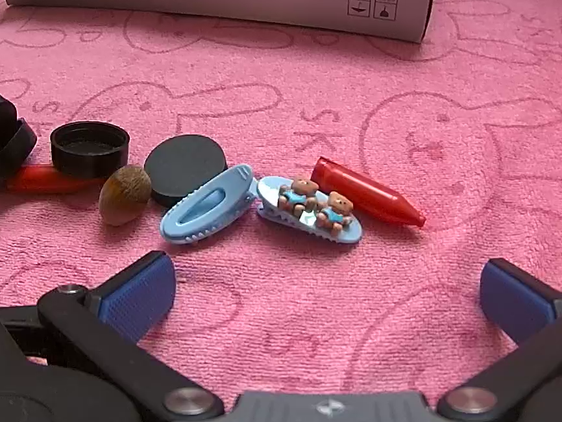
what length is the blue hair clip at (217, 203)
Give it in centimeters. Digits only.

3.7

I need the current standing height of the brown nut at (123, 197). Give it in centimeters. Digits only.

1.8

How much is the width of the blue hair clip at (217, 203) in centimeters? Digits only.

1.6

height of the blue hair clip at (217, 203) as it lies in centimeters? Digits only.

1.7

